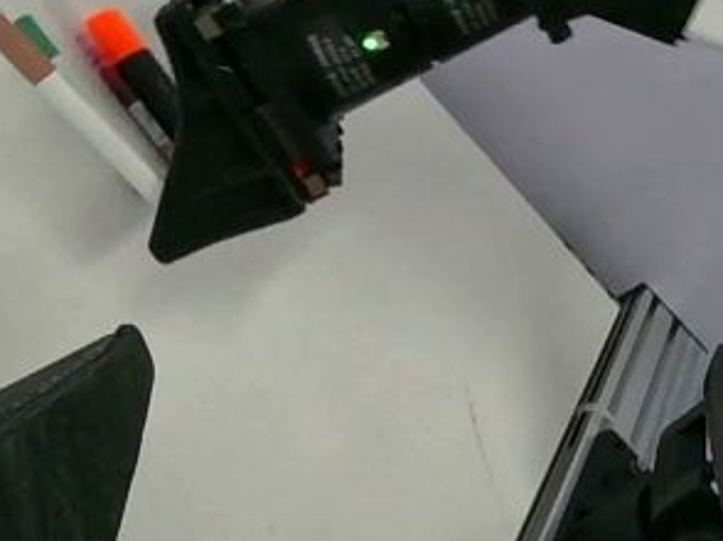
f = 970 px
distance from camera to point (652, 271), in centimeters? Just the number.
85.3

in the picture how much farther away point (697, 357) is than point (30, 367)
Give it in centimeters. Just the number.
37.1

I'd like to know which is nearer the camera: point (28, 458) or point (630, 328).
point (28, 458)

